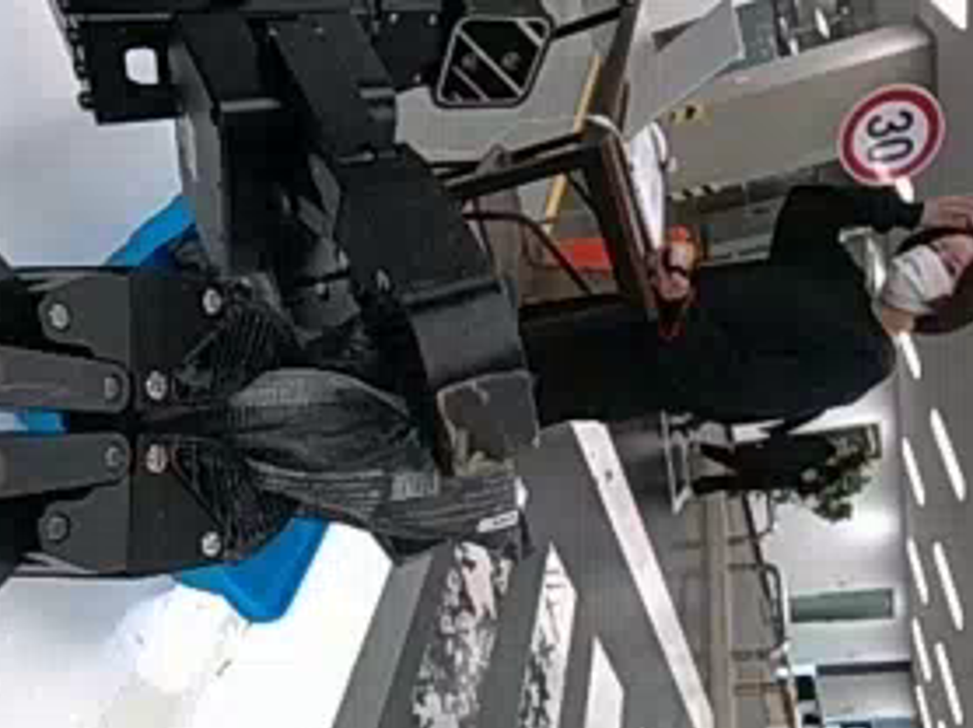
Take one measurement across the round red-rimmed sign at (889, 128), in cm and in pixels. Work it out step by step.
Real size ≈ 39.8 cm
Edges: (878, 93), (905, 176)
Size in pixels = √((905 - 878)² + (176 - 93)²) = 87 px
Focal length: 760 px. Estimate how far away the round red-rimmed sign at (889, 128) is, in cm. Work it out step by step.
Depth = focal length · real size / size in pixels = 760 · 39.8 / 87 = 347.7 cm
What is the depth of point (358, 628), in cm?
71.4
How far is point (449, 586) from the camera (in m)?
2.542
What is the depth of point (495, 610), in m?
2.850
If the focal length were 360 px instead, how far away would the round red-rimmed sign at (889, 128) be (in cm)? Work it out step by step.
Depth = focal length · real size / size in pixels = 360 · 39.8 / 87 = 164.7 cm
